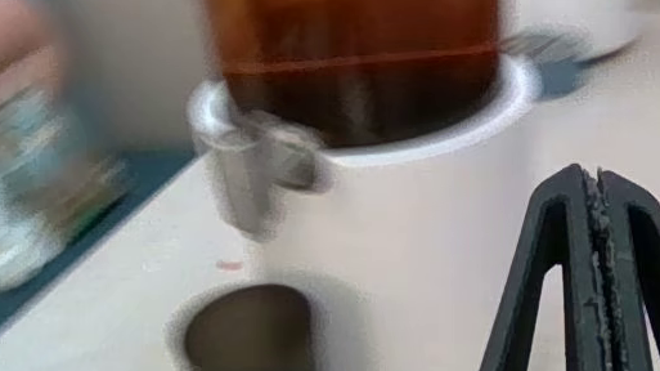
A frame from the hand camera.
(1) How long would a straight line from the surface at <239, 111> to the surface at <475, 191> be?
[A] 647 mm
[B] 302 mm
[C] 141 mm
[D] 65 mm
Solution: C
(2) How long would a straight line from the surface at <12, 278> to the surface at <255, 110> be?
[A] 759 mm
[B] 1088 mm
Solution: B
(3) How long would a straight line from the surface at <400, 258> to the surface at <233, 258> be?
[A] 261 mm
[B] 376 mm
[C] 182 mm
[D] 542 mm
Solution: B
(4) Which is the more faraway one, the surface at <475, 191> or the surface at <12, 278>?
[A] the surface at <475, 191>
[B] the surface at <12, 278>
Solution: B
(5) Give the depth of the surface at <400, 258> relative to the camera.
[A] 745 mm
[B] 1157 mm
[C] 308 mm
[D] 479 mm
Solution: D
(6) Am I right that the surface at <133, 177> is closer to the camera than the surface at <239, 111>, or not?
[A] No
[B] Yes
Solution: A
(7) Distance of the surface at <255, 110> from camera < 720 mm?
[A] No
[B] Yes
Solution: B
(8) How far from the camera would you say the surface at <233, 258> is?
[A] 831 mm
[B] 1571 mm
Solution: A
